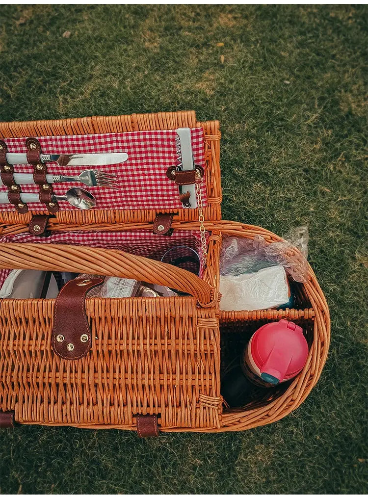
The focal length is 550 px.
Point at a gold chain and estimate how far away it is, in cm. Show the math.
Pixel: (201, 218)
Opposite edges: (197, 170), (205, 266)
Apparent size = sqrt((205 - 197)**2 + (266 - 170)**2) = 96 px
Physical size ~ 14.9 cm
Distance = focal length * physical size / apparent size = 550 * 14.9 / 96 = 85.4 cm
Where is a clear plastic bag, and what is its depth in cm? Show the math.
Pixel: (266, 254)
Opposite edges: (220, 258), (307, 252)
Apparent size = sqrt((307 - 220)**2 + (258 - 252)**2) = 87 px
Physical size ~ 15.2 cm
Distance = focal length * physical size / apparent size = 550 * 15.2 / 87 = 96.1 cm
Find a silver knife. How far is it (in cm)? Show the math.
Pixel: (71, 159)
Opposite edges: (6, 158), (125, 159)
Apparent size = sqrt((125 - 6)**2 + (159 - 158)**2) = 119 px
Physical size ~ 18.7 cm
Distance = focal length * physical size / apparent size = 550 * 18.7 / 119 = 86.4 cm
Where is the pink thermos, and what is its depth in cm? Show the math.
Pixel: (266, 360)
Opposite edges: (224, 398), (302, 329)
Apparent size = sqrt((302 - 224)**2 + (398 - 329)**2) = 104 px
Physical size ~ 15.4 cm
Distance = focal length * physical size / apparent size = 550 * 15.4 / 104 = 81.4 cm
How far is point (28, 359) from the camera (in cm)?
83.3
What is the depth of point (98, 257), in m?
0.743
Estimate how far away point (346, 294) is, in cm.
109.0
